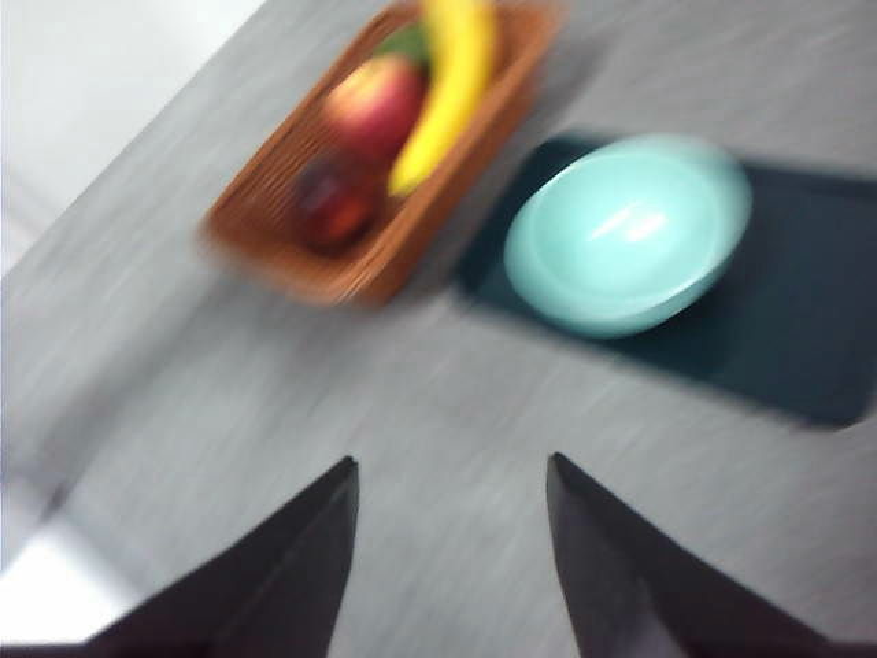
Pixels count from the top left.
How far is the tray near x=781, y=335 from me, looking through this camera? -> About 34.3 centimeters.
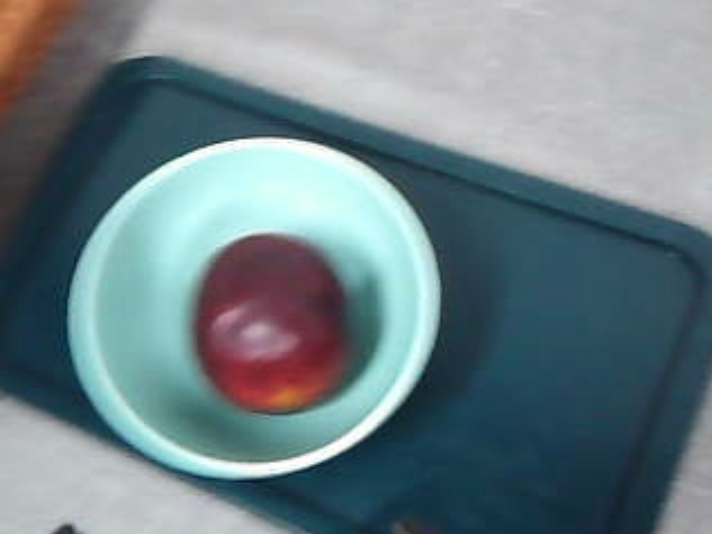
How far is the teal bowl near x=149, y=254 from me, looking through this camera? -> About 37.3 centimeters.
